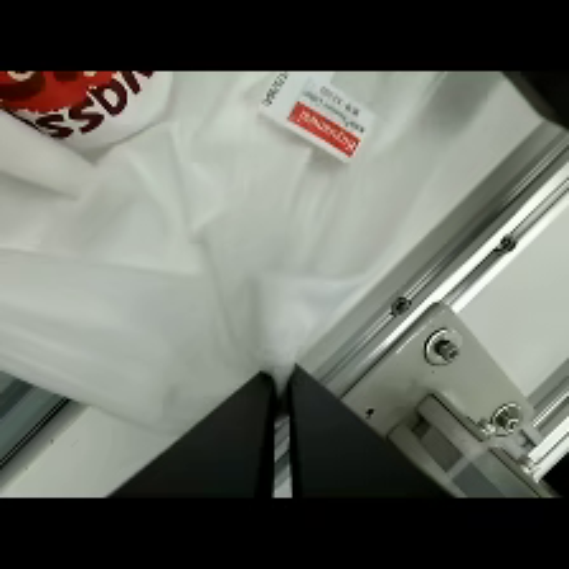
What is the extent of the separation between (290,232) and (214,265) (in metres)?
0.032

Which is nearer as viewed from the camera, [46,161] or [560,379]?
[46,161]

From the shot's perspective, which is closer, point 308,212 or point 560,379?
point 308,212

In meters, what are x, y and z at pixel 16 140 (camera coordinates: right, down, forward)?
(-0.080, -0.049, 0.197)

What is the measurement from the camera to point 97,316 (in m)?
0.231

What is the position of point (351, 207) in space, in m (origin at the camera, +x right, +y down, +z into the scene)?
(0.035, -0.035, 0.248)

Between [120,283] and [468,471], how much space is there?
0.154 m

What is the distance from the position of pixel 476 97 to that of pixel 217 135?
0.361 feet

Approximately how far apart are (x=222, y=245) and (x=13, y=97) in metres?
0.087

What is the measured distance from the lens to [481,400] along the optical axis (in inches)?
11.39

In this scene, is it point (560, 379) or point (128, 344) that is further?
point (560, 379)

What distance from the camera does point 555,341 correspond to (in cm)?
31.6

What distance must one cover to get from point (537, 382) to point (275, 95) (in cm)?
21.3

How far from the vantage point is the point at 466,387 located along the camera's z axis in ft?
0.929

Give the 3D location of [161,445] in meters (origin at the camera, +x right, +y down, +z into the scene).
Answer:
(-0.046, 0.068, 0.271)

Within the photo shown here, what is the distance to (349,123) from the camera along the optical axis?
229mm

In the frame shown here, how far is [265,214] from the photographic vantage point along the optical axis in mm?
232

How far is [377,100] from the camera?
231 millimetres

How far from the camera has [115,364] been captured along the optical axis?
0.793 ft

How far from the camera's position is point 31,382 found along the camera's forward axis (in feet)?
0.783

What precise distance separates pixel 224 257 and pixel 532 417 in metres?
0.181
